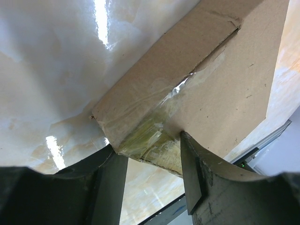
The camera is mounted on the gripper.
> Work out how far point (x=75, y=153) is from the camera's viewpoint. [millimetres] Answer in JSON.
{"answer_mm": 130}
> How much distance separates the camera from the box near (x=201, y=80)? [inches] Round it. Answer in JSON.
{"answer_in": 4}
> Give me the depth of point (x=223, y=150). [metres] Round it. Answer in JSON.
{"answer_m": 0.24}
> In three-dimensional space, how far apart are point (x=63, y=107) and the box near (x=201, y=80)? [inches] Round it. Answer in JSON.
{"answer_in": 3}
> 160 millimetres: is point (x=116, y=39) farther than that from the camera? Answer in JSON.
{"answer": false}
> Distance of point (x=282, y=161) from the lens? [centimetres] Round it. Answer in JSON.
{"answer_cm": 74}
